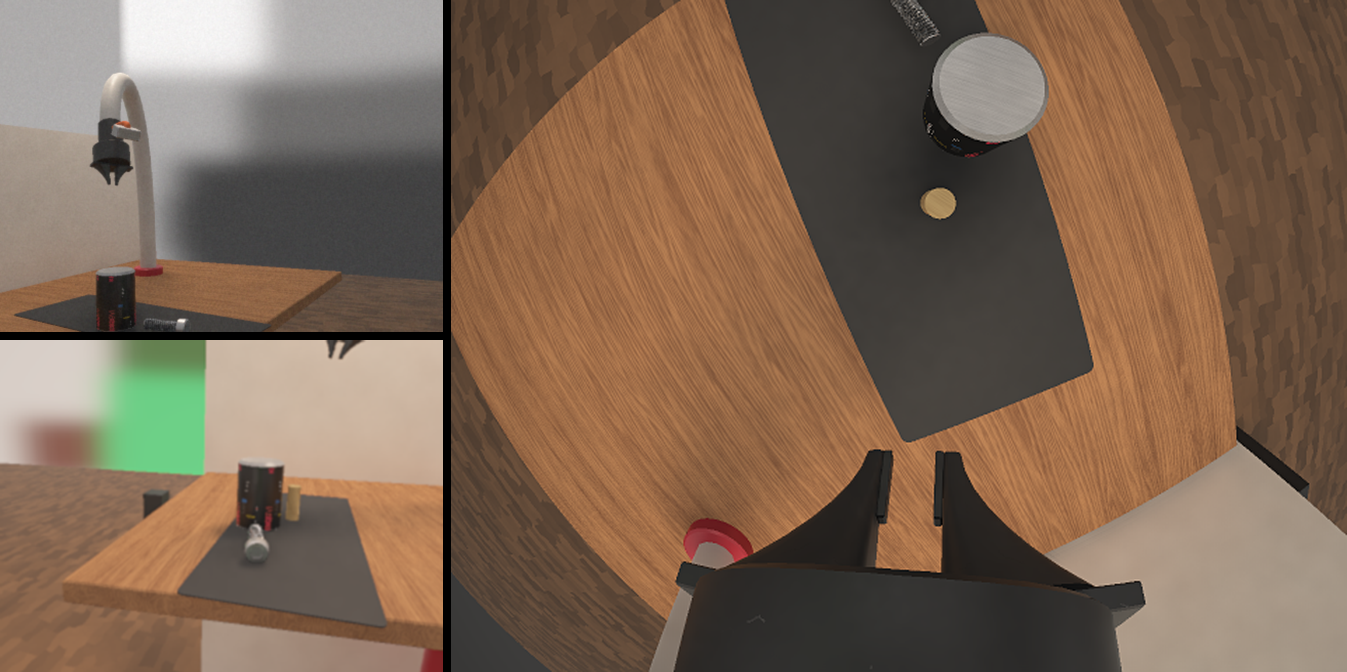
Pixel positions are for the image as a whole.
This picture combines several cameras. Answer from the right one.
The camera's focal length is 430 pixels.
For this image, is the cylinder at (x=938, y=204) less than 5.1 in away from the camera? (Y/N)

N

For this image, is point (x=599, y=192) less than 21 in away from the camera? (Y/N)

Y

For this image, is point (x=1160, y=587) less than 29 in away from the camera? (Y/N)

Y

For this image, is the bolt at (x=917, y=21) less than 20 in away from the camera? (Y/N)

Y

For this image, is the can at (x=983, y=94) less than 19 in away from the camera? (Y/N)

Y

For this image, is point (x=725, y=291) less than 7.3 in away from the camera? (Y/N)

N

